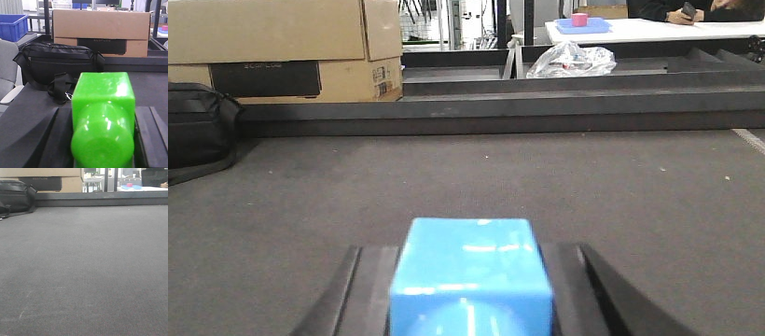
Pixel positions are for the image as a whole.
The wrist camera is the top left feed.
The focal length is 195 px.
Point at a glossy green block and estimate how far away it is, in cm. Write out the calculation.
Location: (102, 92)
Endpoints: (72, 119), (135, 120)
Span in the image = √((135 − 72)² + (120 − 119)²) = 63 px
True span ≈ 2.8 cm
Depth = focal length × true span / span in the image = 195 × 2.8 / 63 = 8.7 cm
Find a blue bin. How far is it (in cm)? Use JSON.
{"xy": [2, 26], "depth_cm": 139.8}
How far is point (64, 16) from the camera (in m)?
0.884
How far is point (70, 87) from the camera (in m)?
0.735
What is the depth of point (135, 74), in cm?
92.7
